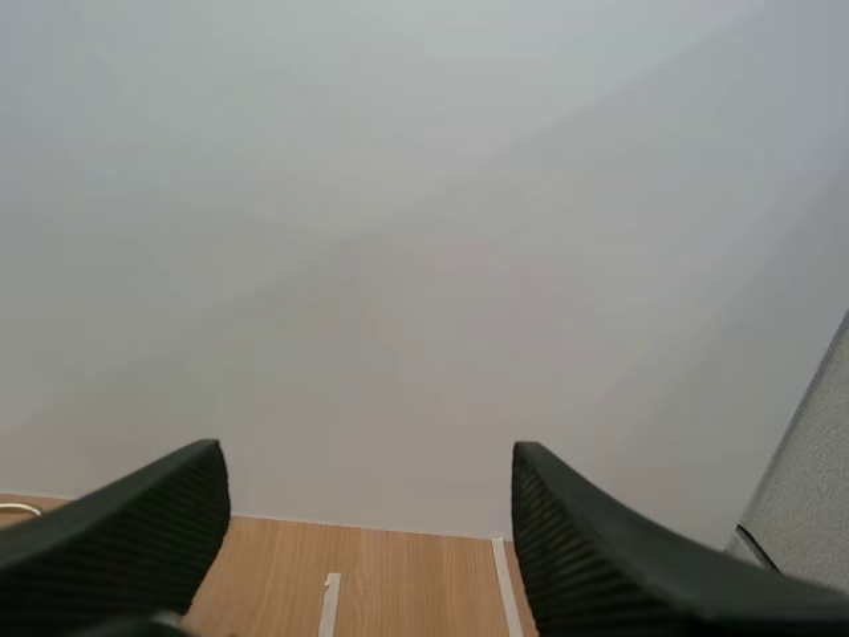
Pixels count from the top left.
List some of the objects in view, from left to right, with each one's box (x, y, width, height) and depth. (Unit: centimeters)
white tape strip: [318, 573, 23, 64]; 46.8 cm
white tape strip: [492, 539, 31, 98]; 48.1 cm

